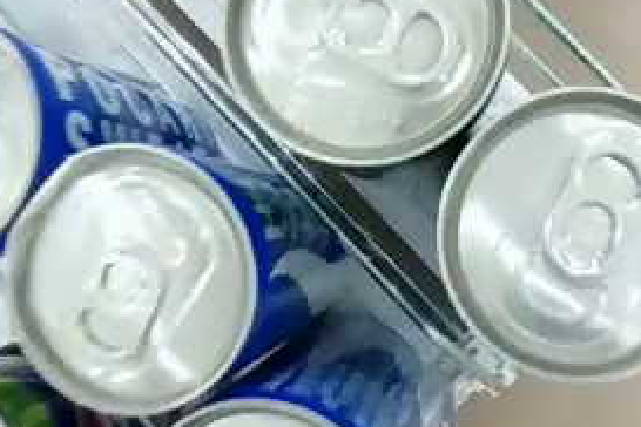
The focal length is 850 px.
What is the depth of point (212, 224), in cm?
15.4
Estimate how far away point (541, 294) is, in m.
0.144
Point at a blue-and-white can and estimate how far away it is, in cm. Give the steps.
Location: (163, 268)
Opposite edges: (87, 151), (232, 373)
Size in pixels = sqrt((232 - 87)^2 + (373 - 151)^2) = 265 px
True size: about 5.0 cm
Depth = focal length * true size / size in pixels = 850 * 5.0 / 265 = 16.0 cm
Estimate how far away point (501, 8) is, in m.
0.141
